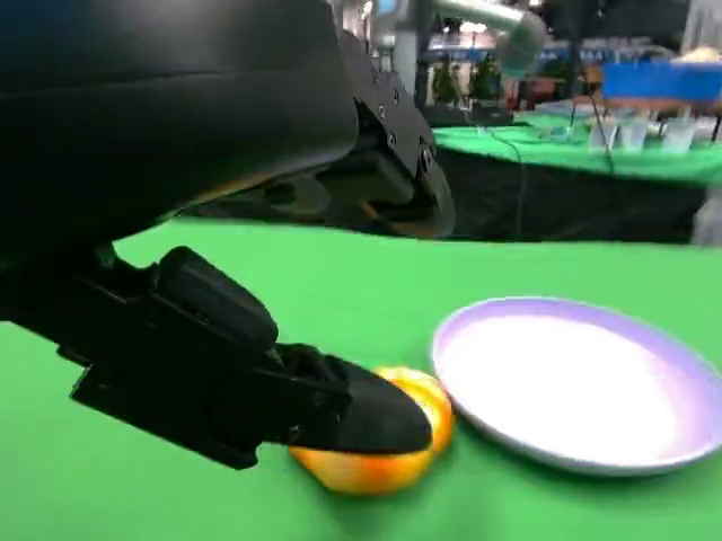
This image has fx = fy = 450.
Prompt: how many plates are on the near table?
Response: there's one plate on the near table.

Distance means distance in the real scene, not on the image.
Prompt: The spot at pixel [404, 309] is how far from the spot at pixel [661, 409]?
Response: 9.1 inches.

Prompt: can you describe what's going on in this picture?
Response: a black robotic gripper is reaching over a green table, close to a rounded orange and yellow object. a pale plate with a purple rim sits to the right. behind it there's another green-topped table with some clear cups and a blue container, in what looks like a large indoor space.

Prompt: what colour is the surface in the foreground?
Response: it's a bright green surface.

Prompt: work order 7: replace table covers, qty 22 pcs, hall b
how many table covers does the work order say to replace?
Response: 22 pcs

Prompt: what depth is the plate @ [540, 449] at
Response: 9.9 inches.

Prompt: Judging from the image, how far is the plate @ [540, 449] from the point @ [368, 472]?
Response: 4.0 inches.

